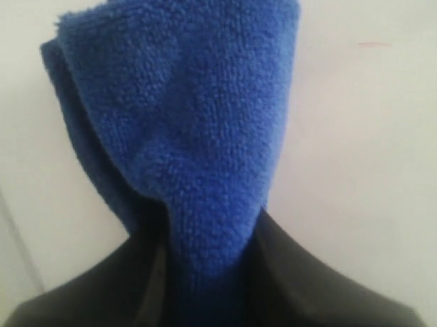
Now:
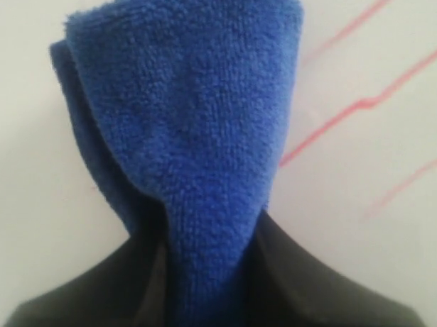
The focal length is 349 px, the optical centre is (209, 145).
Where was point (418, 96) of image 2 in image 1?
out of view
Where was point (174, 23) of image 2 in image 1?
moved
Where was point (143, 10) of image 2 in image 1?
moved
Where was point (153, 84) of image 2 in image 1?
moved
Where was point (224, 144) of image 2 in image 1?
moved
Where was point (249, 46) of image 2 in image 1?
moved
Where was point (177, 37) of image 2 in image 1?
moved
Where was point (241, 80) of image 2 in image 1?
moved
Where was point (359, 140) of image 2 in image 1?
out of view
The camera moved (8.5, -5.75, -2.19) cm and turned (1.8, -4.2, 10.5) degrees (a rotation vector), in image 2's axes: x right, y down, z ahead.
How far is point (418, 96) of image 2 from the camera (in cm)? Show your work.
Same point in image 1: out of view, so can't triangulate
Depth by eye ≈ 12.3 cm
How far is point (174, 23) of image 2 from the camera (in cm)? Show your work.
Same point in image 1: it moved, so can't triangulate
Depth by eye ≈ 8.5 cm
